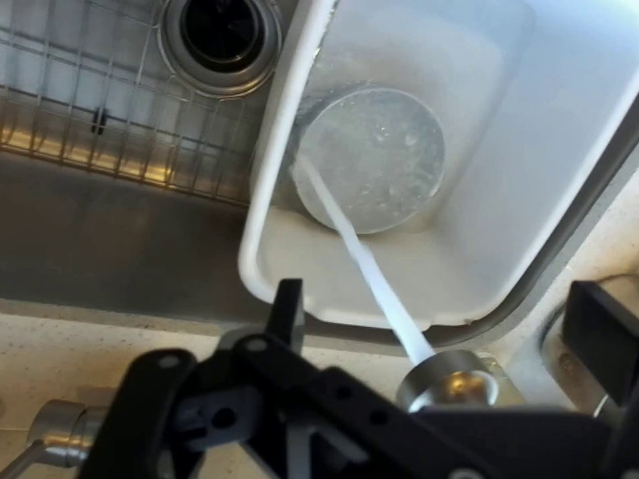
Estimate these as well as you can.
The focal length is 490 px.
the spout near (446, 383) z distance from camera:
9.5 inches
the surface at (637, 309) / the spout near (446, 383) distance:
13.4 inches
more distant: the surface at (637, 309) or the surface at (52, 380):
The surface at (637, 309)
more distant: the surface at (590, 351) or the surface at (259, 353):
The surface at (590, 351)
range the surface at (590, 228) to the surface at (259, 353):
18.1 inches
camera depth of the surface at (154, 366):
4.1 inches
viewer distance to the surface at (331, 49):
20.4 inches
